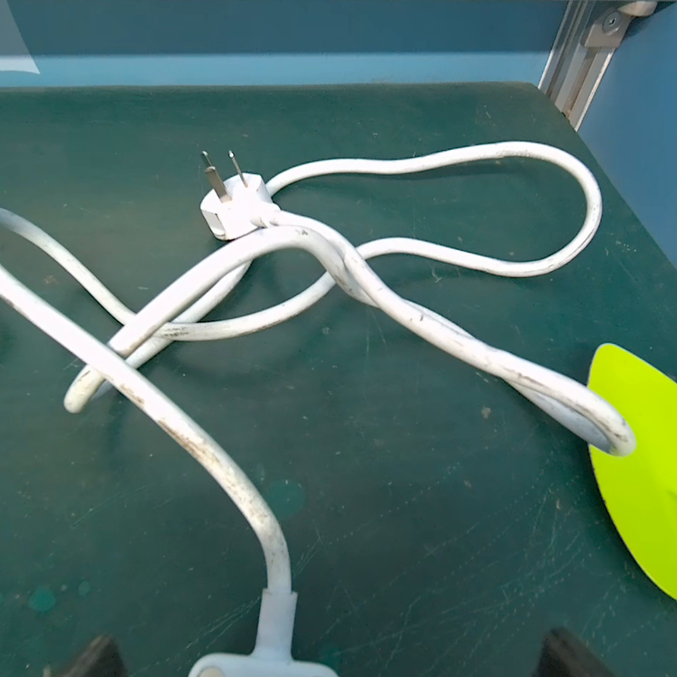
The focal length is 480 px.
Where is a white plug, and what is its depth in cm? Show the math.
Location: (236, 208)
Edges: (201, 206), (259, 175)
Size in pixels = √((259 − 201)² + (206 − 175)²) = 66 px
True size ≈ 3.6 cm
Depth = focal length × true size ÷ size in pixels = 480 × 3.6 ÷ 66 = 26.2 cm
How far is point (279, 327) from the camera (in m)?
0.23
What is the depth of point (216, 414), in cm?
20.8
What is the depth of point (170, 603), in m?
0.17
